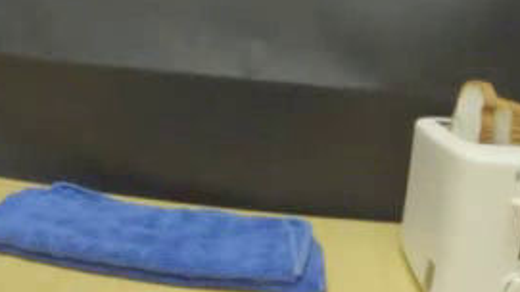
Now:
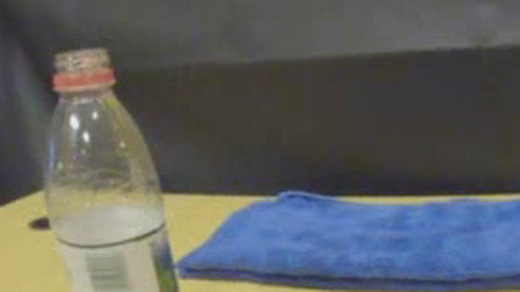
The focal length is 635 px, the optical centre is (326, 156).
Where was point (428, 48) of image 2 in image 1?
[199, 72]
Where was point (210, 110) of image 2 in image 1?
out of view
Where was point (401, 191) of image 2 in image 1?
[156, 195]
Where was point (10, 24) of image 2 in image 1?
out of view
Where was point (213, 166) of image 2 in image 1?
out of view
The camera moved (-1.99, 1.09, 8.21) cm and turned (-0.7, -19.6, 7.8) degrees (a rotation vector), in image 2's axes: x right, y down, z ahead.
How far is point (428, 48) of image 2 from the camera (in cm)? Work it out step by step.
Match in image 1: (199, 72)
Lens distortion: too large to triangulate
Depth by eye ≈ 65.6 cm
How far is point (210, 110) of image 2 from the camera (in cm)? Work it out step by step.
Match in image 1: out of view, so can't triangulate
Depth by eye ≈ 80.5 cm
